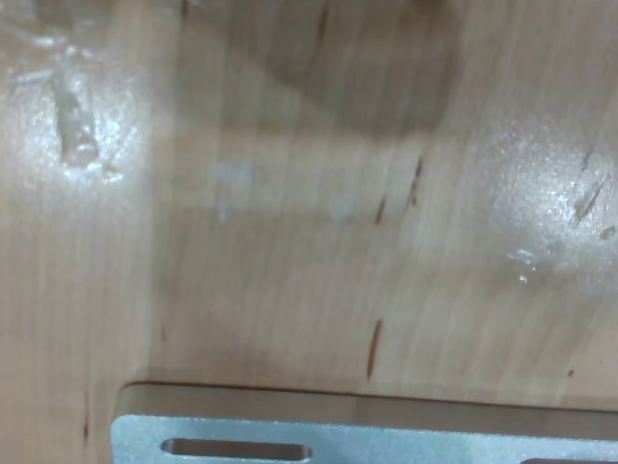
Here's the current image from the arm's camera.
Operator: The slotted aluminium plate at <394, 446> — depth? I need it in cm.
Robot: 13.2
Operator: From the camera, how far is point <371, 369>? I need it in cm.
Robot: 12.9
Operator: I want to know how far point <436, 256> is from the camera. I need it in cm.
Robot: 11.5
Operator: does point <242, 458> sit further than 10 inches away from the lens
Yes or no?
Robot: No
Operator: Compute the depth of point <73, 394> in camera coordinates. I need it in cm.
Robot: 13.0
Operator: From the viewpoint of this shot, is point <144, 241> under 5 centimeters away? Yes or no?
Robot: No
